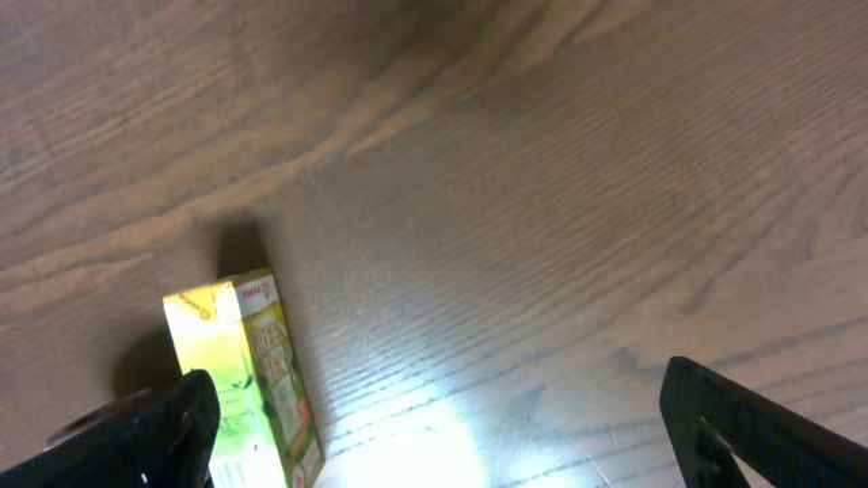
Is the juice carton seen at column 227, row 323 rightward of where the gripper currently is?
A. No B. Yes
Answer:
A
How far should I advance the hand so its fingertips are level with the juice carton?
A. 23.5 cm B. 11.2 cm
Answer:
B
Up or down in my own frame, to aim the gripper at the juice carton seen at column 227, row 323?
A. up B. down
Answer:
B
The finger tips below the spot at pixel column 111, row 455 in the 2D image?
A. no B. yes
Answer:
A
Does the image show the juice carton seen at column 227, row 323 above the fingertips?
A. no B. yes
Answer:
B
